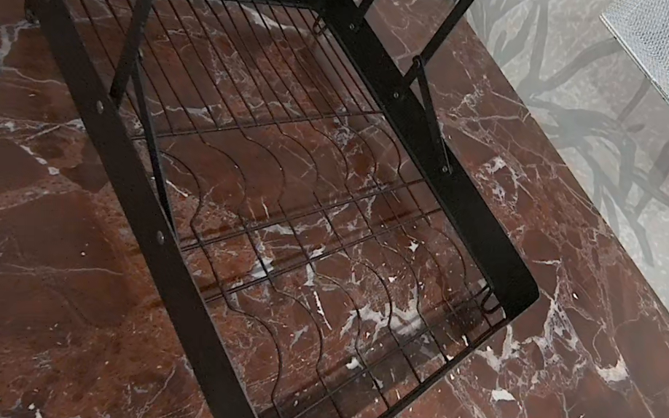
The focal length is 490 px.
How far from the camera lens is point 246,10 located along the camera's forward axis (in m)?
0.578

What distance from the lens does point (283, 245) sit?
0.433m

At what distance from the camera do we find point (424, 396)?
41.1cm

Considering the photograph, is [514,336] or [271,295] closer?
[271,295]

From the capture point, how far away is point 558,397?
1.548 feet

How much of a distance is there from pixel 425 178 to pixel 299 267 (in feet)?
0.567

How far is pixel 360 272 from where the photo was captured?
45.1 cm

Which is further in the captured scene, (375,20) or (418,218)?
(375,20)

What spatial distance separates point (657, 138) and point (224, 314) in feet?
2.212

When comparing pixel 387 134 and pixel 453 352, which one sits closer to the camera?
pixel 453 352

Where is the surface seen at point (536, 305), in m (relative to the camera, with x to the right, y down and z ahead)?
(0.232, 0.105, 0.531)

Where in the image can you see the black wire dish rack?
(184, 273)

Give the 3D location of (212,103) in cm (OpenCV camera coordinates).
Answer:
(-10.4, -9.1, 48.3)

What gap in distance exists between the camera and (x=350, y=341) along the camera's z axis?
1.349ft

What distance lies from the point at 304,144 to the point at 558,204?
15.44 inches

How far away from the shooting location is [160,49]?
490 mm

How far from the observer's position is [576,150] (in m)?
0.789

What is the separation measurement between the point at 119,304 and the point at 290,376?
4.67 inches
